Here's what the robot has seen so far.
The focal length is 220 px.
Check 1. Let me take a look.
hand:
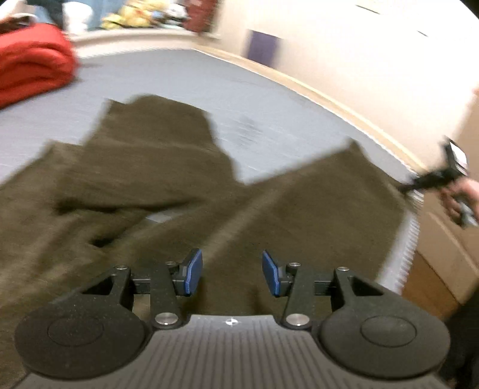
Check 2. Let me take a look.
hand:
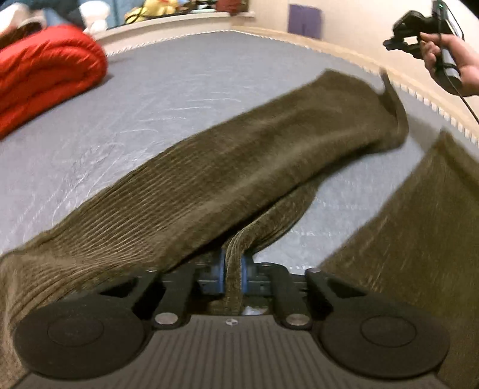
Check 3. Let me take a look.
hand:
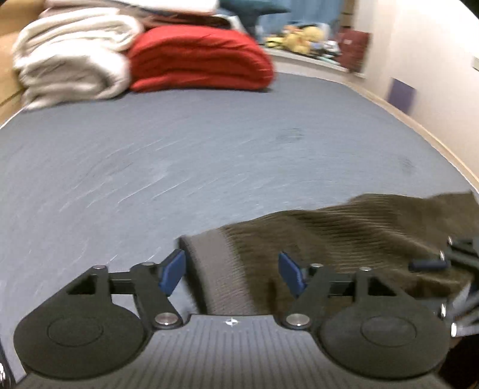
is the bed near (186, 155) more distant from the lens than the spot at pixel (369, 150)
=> no
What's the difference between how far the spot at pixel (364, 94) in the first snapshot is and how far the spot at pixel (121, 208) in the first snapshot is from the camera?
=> 75.9 cm farther.
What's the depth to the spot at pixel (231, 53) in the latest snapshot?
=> Looks like 66.3 cm.
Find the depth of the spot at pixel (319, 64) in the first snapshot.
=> It's 108.0 cm away.
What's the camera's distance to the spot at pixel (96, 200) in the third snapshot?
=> The spot at pixel (96, 200) in the third snapshot sits about 34.8 cm away.
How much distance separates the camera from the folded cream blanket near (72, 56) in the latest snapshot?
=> It's about 48.8 cm away.
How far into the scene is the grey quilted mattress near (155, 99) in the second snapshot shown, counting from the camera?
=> Around 38.6 cm.
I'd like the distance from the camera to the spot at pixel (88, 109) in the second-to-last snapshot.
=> 39.0 cm or so.
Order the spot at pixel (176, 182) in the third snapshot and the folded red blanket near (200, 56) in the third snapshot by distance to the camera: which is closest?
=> The spot at pixel (176, 182) in the third snapshot is in front.
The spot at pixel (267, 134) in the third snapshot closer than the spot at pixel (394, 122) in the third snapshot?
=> yes
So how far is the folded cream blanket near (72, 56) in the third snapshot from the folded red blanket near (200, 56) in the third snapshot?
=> Just about 47.3 cm.
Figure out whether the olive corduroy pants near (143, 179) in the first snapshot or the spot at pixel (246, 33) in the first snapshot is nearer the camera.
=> The olive corduroy pants near (143, 179) in the first snapshot, it seems.
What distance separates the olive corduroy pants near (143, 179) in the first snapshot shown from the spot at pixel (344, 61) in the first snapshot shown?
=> Best guess: 128.3 cm.
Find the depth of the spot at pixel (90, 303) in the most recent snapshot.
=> Close to 6.2 cm.
